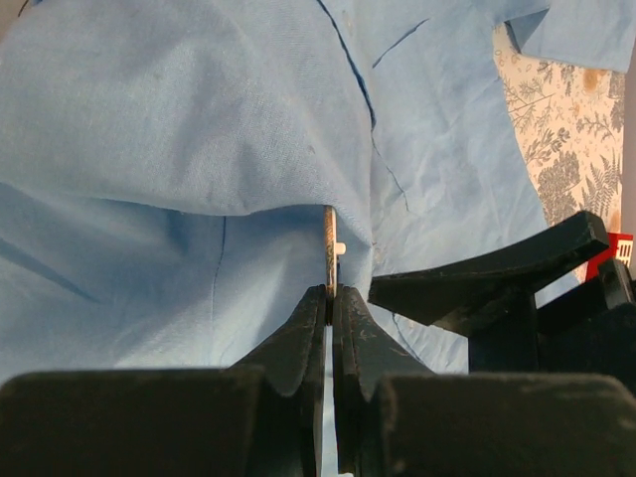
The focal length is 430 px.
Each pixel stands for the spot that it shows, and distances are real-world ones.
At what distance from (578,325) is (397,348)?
0.430 feet

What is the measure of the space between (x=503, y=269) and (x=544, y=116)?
34.9 centimetres

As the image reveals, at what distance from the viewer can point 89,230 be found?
0.22 m

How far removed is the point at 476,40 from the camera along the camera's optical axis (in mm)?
379

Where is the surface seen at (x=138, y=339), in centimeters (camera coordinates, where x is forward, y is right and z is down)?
(23.4, -9.6, 5.4)

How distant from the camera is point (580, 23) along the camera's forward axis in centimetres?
47.9

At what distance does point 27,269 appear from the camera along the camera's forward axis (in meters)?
0.21

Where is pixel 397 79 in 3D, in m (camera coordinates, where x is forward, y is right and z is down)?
(0.328, 0.062, -0.123)

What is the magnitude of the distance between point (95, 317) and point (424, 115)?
0.28m

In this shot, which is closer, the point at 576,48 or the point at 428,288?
the point at 428,288

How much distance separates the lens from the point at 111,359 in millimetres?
227

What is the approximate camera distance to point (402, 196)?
344 millimetres

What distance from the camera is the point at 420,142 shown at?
1.149 feet

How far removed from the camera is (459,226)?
0.39m

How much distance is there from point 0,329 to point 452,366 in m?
0.36

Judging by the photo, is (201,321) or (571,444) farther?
(201,321)

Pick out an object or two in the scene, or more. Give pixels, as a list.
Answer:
- shirt (136,130)
- thin gold brooch (330,243)

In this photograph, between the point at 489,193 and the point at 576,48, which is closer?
the point at 489,193
